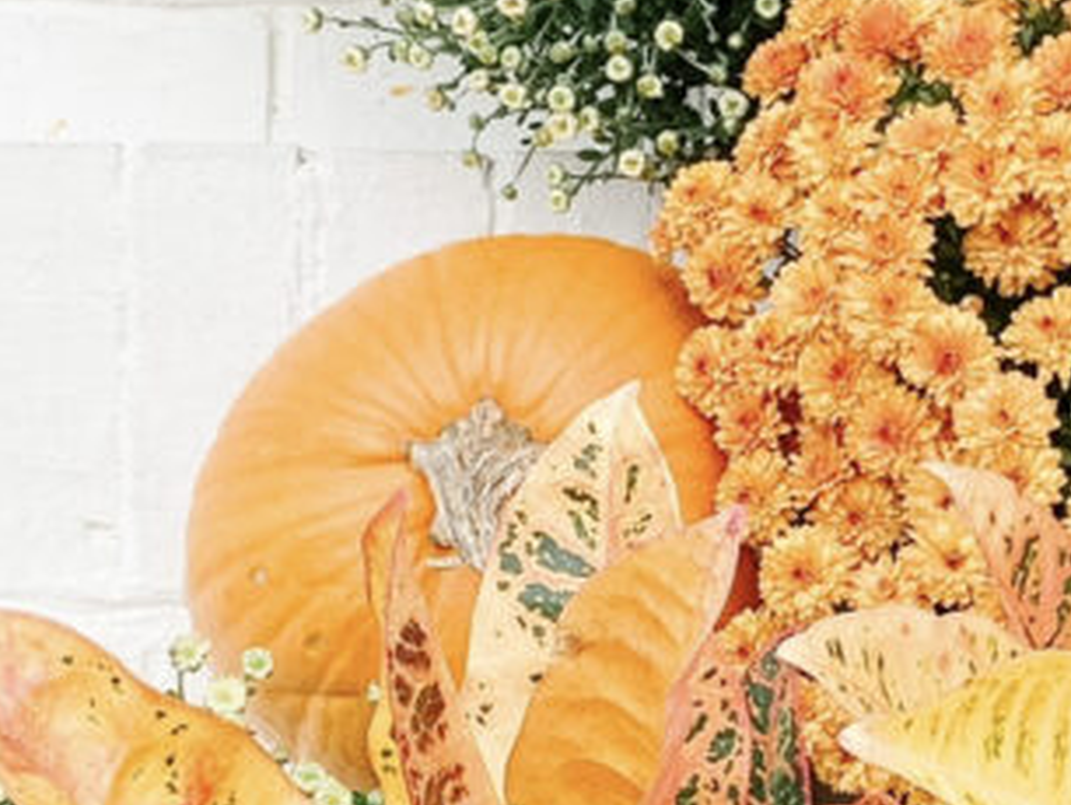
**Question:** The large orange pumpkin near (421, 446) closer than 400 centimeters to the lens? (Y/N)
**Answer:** Y

